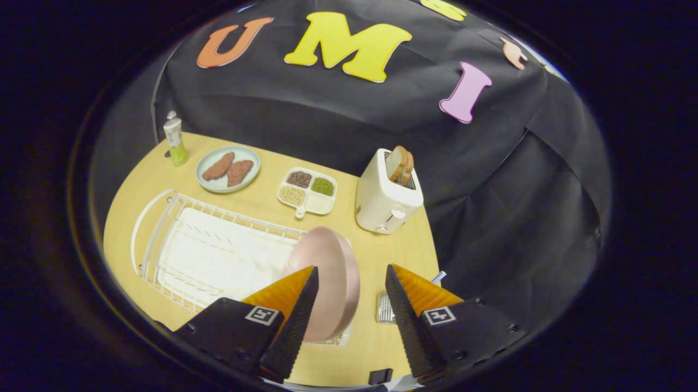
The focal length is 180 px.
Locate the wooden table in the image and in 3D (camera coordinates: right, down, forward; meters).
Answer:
(381, 255), at (0.077, 0.176, 0.460)

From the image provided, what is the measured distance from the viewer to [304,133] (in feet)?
1.91

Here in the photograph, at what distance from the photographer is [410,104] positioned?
49.6 cm

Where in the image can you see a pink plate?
(327, 273)

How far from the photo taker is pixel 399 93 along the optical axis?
0.46 meters

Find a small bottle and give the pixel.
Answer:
[175, 139]

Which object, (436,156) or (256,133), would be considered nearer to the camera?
(256,133)

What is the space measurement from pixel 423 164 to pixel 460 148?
0.19 metres

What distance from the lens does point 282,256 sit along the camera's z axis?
351 mm

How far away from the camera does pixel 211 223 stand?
312mm

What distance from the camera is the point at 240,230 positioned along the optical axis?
339 mm

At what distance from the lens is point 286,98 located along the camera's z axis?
46.2 centimetres

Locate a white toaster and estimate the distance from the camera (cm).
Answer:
(385,199), 39.7 cm

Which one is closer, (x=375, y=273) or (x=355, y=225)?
(x=375, y=273)

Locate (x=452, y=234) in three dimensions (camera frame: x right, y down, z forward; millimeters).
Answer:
(552, 220, 855)

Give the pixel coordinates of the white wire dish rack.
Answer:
(180, 245)

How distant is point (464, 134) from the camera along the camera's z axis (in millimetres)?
566

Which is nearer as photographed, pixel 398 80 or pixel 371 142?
pixel 398 80

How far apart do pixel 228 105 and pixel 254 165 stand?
12.79 inches

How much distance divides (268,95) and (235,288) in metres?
0.65

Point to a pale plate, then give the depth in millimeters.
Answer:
(227,169), 435 millimeters

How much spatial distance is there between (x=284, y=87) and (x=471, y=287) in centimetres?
122.7

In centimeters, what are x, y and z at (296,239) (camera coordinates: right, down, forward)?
(-13.6, 10.9, 39.4)
